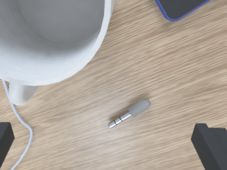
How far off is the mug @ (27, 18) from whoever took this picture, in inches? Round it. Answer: Along the camera's viewing axis, the mug @ (27, 18) is 8 in out.
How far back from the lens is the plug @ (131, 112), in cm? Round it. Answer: From where the picture was taken, the plug @ (131, 112) is about 22 cm away.
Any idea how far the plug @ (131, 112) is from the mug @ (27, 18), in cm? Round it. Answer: The distance separating the plug @ (131, 112) and the mug @ (27, 18) is roughly 14 cm.
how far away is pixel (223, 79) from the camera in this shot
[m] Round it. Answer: From where the picture was taken, pixel (223, 79) is about 0.22 m away.
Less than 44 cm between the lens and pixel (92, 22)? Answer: yes
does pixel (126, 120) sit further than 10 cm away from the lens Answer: yes
